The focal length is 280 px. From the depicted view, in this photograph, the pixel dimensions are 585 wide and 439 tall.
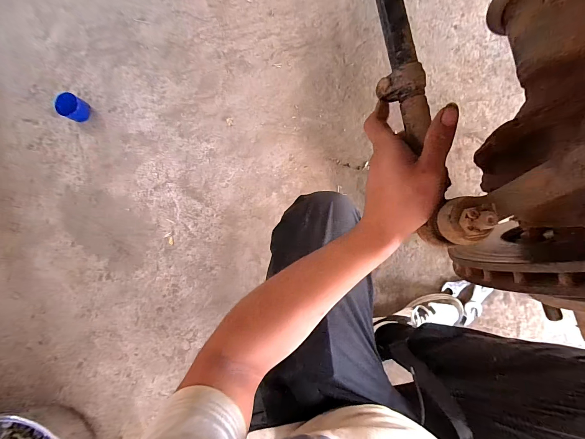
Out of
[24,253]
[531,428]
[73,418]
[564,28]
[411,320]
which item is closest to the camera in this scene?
[564,28]

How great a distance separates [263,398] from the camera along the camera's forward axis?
0.407m

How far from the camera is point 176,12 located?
78.3 centimetres

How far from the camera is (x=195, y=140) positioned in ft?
2.513

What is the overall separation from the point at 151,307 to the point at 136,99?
1.892ft

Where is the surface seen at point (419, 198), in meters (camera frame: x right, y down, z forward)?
(0.108, -0.018, 0.236)

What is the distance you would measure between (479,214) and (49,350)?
3.626ft

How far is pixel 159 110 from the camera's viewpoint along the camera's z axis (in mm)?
765

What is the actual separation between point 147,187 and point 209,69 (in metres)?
0.371

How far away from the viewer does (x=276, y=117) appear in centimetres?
76.6

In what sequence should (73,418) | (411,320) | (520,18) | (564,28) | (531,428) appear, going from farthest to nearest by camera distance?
(73,418) → (411,320) → (531,428) → (520,18) → (564,28)

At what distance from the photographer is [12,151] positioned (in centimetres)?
72.8

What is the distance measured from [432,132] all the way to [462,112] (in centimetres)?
65.5

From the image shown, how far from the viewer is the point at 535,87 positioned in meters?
0.275

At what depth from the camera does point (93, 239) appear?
0.734 metres

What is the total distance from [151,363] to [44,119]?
2.414 ft

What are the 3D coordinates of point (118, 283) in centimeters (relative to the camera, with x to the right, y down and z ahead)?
(-48.8, 18.0, 77.6)

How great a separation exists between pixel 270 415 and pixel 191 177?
0.588m

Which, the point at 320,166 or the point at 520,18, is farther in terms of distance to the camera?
the point at 320,166

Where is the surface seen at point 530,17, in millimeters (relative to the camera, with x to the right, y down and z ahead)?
(227, -193, 265)

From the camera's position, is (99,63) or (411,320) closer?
(411,320)

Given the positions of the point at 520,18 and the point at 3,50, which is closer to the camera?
the point at 520,18

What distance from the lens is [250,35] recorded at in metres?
0.775
